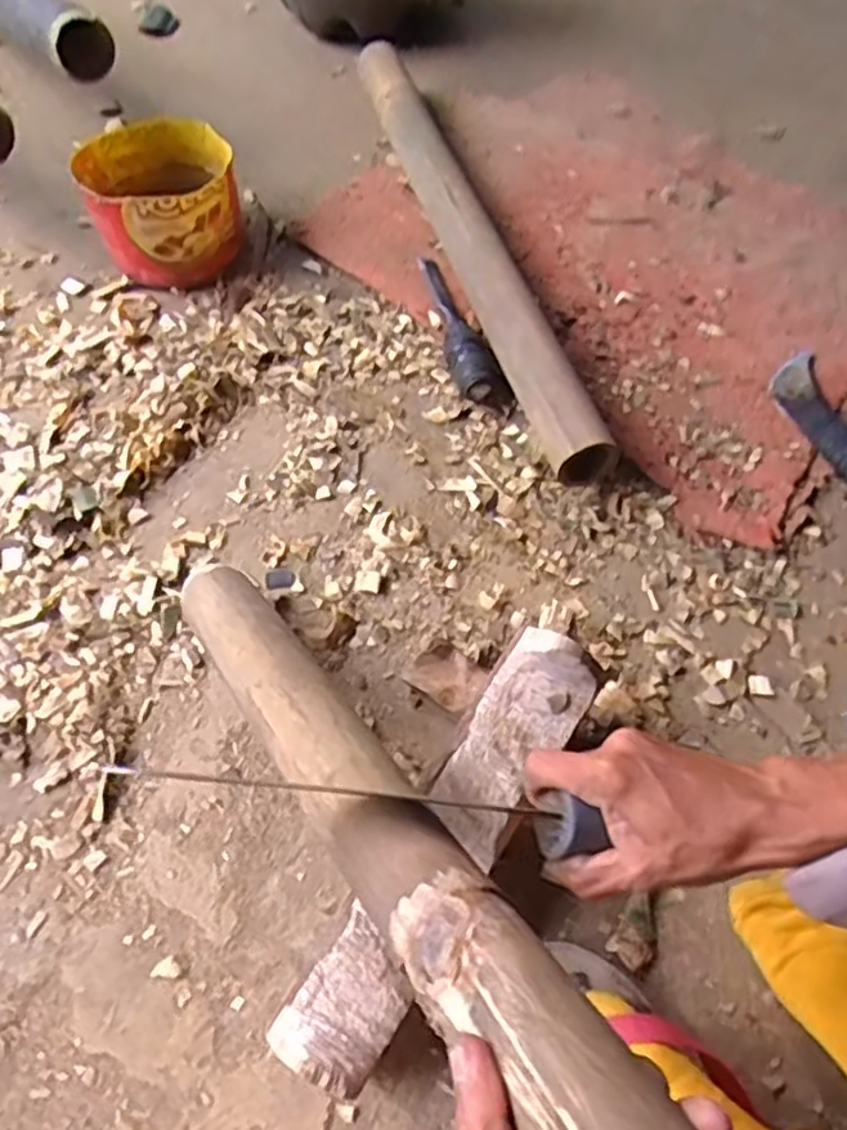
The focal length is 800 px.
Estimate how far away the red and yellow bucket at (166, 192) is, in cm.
86.5
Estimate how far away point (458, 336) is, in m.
0.789
